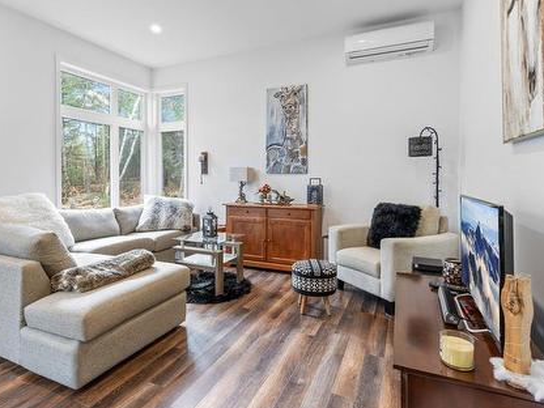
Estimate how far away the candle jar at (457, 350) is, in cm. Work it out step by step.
Endpoints: (457, 330), (457, 370)
Physical span ≈ 13.2 cm
Span in the image = 370 − 330 = 40 px
Focal length ≈ 330 px
Distance from the camera = focal length × physical span / span in the image = 330 × 13.2 / 40 = 108.9 cm
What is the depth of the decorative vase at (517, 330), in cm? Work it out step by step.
Endpoints: (517, 274), (517, 373)
Physical span ≈ 30.1 cm
Span in the image = 373 − 274 = 99 px
Distance from the camera = focal length × physical span / span in the image = 330 × 30.1 / 99 = 100.3 cm
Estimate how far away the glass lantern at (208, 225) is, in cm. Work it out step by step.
Endpoints: (209, 209), (209, 238)
Physical span ≈ 32.8 cm
Span in the image = 238 − 209 = 29 px
Distance from the camera = focal length × physical span / span in the image = 330 × 32.8 / 29 = 373.2 cm
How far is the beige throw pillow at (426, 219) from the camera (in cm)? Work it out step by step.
Endpoints: (427, 205), (427, 235)
Physical span ≈ 29.3 cm
Span in the image = 235 − 205 = 30 px
Distance from the camera = focal length × physical span / span in the image = 330 × 29.3 / 30 = 322.3 cm
